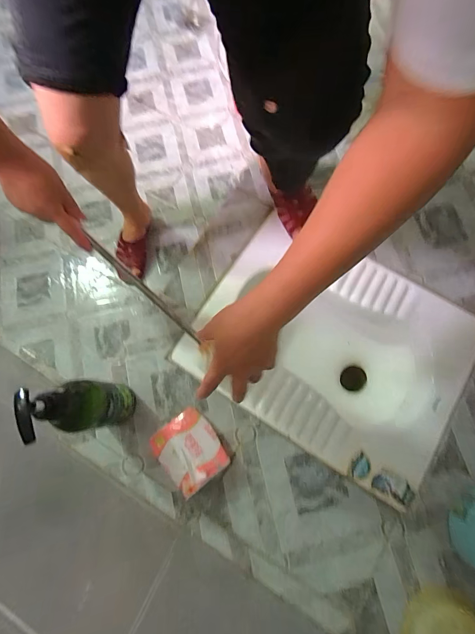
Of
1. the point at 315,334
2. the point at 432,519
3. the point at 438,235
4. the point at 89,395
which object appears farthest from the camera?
the point at 315,334

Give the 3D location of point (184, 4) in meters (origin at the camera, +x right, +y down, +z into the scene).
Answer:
(-0.196, -1.163, 1.144)

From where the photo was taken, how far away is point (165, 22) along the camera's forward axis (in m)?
1.120

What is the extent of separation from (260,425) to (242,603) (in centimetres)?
26.8

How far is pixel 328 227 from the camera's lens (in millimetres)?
265

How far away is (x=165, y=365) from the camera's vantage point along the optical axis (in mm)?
620

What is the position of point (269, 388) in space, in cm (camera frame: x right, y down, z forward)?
(6.4, 14.0, 61.0)

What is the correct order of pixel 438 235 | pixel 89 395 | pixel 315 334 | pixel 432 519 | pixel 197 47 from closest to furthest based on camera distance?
pixel 89 395 → pixel 432 519 → pixel 438 235 → pixel 315 334 → pixel 197 47

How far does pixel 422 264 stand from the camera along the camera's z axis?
0.656 metres

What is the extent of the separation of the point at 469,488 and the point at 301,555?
306 mm

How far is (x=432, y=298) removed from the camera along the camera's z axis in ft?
2.074

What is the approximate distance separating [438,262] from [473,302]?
0.345ft

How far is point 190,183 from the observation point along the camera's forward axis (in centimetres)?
100.1

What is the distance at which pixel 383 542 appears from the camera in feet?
1.737

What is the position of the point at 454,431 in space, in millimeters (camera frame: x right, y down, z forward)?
(398, 209, 565)

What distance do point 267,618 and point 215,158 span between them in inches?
45.02

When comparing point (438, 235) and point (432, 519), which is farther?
point (438, 235)

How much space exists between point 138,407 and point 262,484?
10.53 inches

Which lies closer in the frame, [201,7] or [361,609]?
[361,609]

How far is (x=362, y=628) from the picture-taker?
1.641 feet

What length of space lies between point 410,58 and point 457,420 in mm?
605

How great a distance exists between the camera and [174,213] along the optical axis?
3.209 ft

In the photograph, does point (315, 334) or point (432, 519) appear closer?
point (432, 519)
